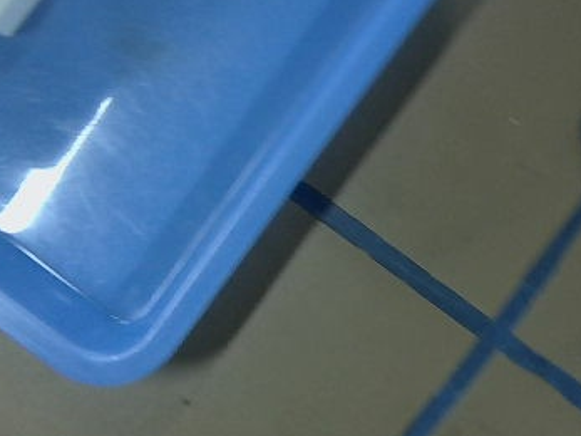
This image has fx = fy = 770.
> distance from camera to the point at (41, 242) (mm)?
387 mm
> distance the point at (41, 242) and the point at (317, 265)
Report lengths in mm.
132 mm
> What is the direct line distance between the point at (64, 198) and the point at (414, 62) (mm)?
178 mm
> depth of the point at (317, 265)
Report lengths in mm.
369 mm
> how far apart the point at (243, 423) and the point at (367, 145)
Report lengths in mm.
146 mm
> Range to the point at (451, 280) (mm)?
361 mm
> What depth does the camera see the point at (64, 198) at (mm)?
383 mm
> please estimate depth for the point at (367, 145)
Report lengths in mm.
362 mm
